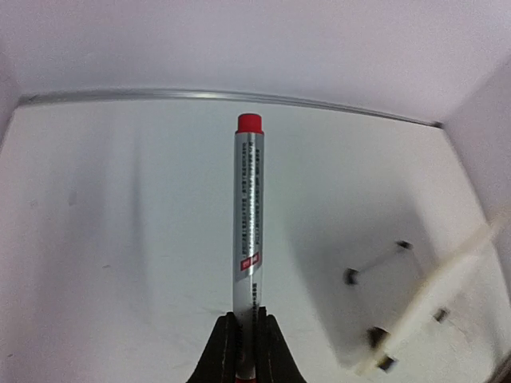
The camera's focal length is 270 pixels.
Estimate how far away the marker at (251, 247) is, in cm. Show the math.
Real size ≈ 1.1 cm
Edge pixels: (233, 247), (262, 247)
Apparent size = 262 - 233 = 29 px
Distance = focal length · real size / apparent size = 270 · 1.1 / 29 = 10.2 cm
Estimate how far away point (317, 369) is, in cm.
31.0
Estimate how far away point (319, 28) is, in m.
0.438
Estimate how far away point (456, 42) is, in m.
0.483
